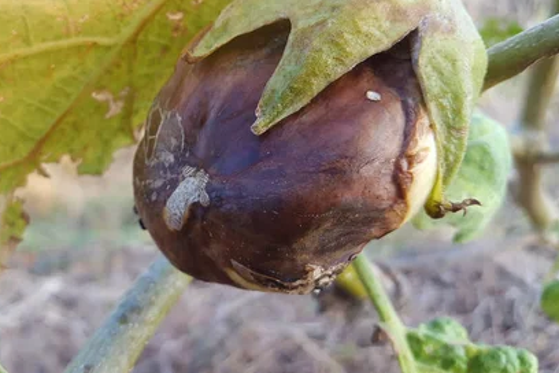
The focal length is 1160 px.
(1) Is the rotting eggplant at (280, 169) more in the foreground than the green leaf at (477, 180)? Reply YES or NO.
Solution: YES
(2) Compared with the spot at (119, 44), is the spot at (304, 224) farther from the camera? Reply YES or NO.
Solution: NO
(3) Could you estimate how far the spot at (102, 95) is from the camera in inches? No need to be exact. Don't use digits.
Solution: fourteen inches
